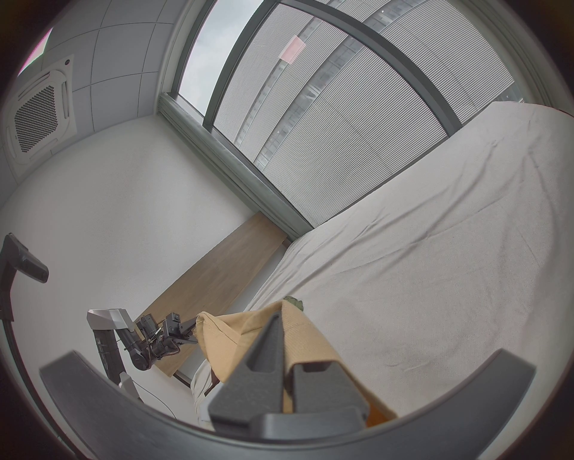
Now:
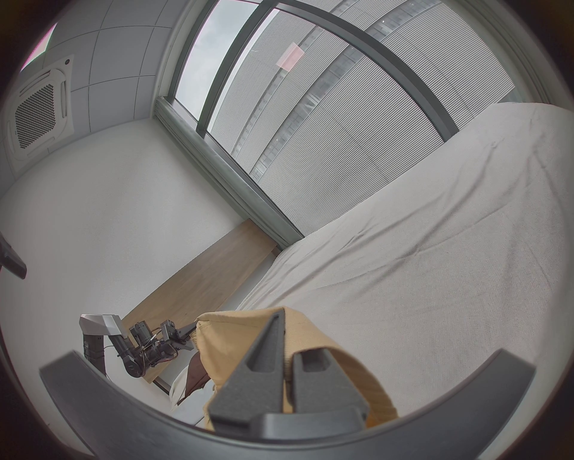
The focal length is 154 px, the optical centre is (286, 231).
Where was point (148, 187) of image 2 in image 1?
[158, 184]
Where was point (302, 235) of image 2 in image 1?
[312, 226]
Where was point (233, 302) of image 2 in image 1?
[249, 292]
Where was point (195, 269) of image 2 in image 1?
[211, 262]
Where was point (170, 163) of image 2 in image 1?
[178, 159]
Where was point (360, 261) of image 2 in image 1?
[377, 246]
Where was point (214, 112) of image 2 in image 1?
[221, 106]
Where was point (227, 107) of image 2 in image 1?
[234, 101]
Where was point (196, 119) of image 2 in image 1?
[202, 113]
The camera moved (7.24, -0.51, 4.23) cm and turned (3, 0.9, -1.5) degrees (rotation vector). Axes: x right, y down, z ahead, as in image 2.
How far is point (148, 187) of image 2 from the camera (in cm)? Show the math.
Match in image 1: (158, 184)
Lens distortion: too large to triangulate
Depth: about 107.0 cm
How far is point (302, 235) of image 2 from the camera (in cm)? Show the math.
Match in image 1: (312, 226)
Lens distortion: small
Without the rotation = (312, 226) rotated by (-3, -0.9, 1.5) degrees = (310, 235)
Parallax in x = 310 - 302 = 8 px, too small to triangulate
Depth: about 144.7 cm
